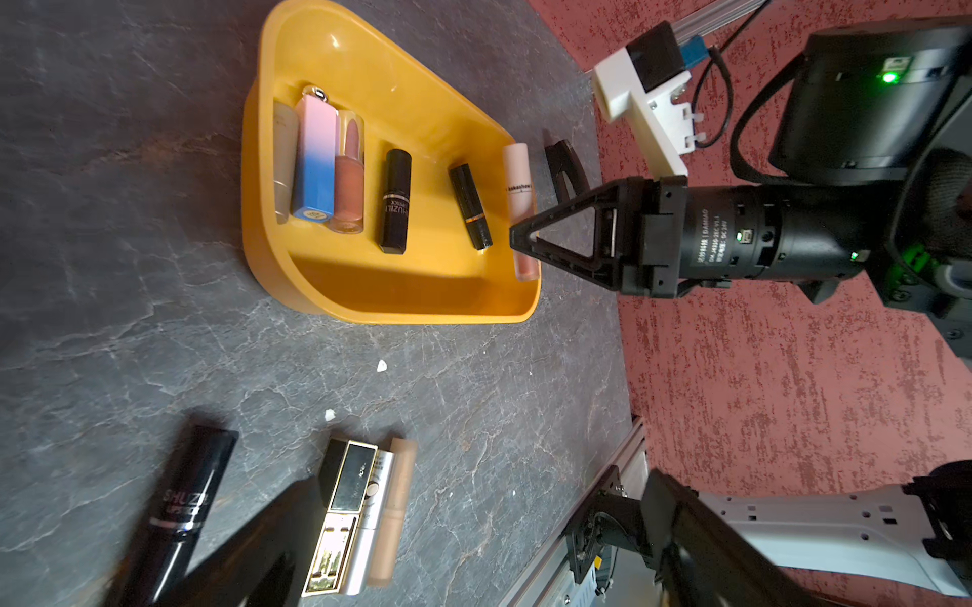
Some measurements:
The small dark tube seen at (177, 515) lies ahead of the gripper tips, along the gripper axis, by 34 millimetres.
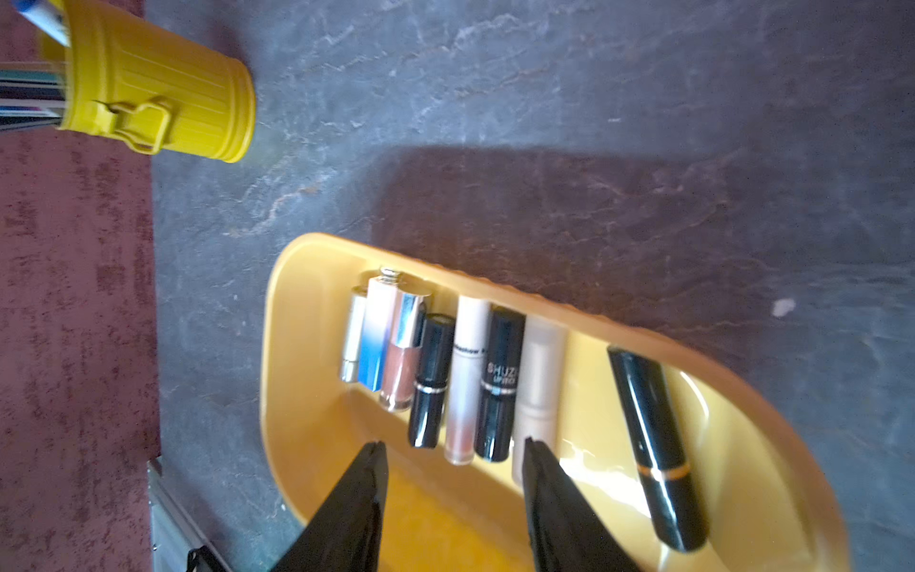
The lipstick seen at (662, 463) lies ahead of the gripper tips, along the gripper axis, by 24 millimetres.
